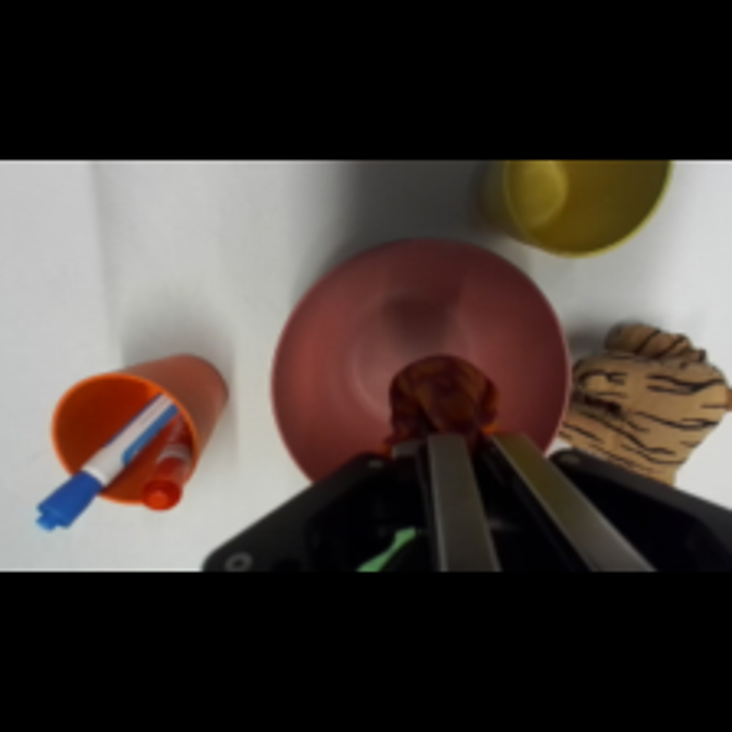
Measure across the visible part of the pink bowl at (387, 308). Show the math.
Real span ~ 16.4 cm
Opposite edges: (277, 371), (559, 334)
Span in pixels = sqrt((559 - 277)**2 + (371 - 334)**2) = 284 px
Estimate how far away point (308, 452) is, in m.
0.25
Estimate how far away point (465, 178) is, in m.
0.26
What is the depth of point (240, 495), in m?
0.32
